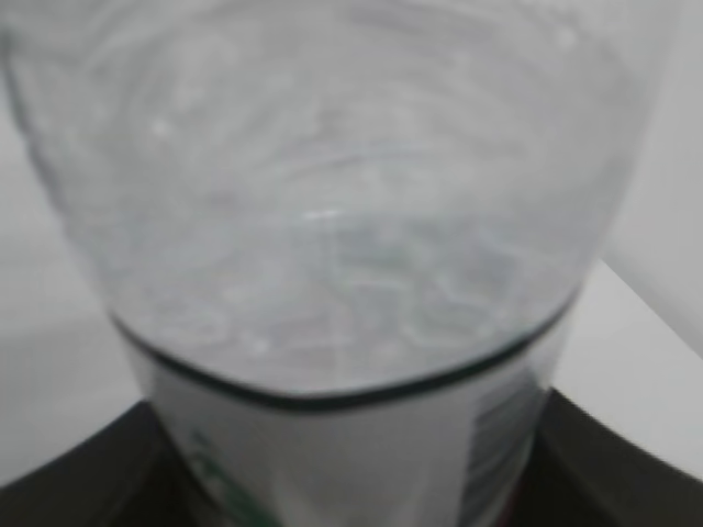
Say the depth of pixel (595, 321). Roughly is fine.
40 cm
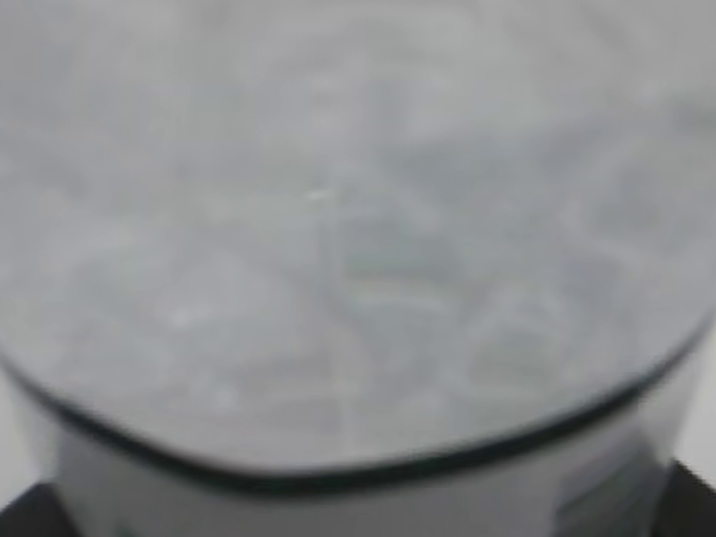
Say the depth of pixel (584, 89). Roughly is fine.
31 cm
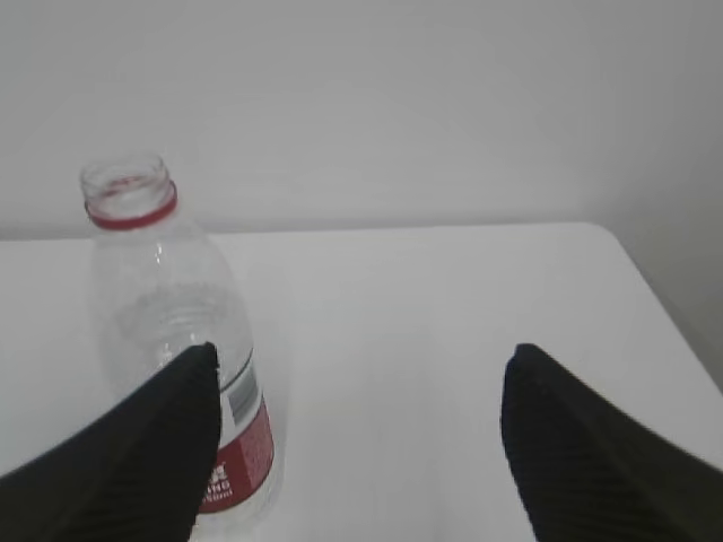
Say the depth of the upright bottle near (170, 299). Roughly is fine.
22 cm
